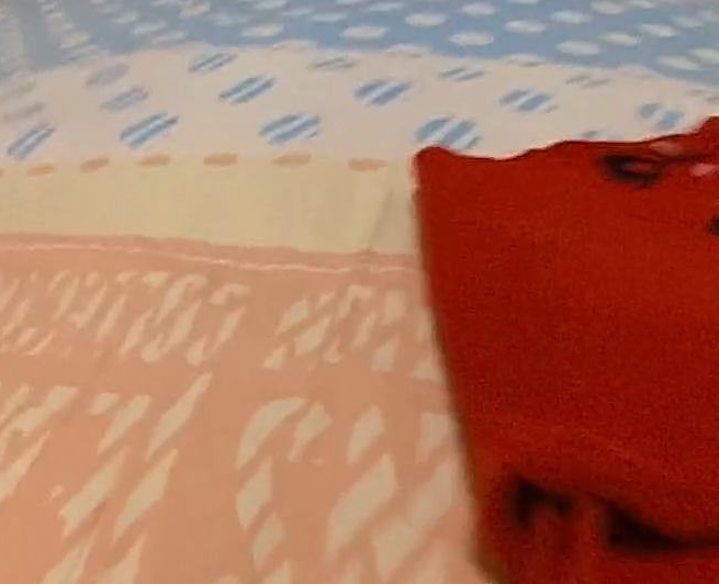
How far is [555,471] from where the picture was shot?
0.393ft

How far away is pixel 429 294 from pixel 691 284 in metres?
0.084

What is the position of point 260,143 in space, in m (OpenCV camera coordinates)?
(-0.046, -0.069, 0.304)

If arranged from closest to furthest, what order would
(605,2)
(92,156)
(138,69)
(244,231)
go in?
(244,231), (92,156), (138,69), (605,2)

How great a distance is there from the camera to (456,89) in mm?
347

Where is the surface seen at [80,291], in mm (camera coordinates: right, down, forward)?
(-100, -3, 226)

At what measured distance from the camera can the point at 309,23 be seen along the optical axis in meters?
0.477

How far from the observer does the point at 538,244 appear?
0.670ft

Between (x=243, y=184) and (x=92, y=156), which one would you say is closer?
(x=243, y=184)

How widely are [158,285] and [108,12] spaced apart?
527 mm

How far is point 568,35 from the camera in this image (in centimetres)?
45.2

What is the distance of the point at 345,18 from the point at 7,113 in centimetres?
25.5

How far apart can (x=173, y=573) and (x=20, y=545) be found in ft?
0.152

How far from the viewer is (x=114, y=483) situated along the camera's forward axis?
0.163m

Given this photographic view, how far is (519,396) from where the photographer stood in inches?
6.24

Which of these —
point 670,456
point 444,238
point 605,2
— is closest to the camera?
point 670,456

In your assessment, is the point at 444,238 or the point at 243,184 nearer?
the point at 444,238

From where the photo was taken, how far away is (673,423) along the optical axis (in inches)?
5.77

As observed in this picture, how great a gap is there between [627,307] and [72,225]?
8.42 inches

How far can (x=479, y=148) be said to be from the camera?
29.2 cm

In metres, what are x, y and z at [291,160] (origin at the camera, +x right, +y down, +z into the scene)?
(-0.030, -0.058, 0.289)

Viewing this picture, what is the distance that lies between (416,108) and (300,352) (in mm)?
177

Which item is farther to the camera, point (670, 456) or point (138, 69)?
point (138, 69)
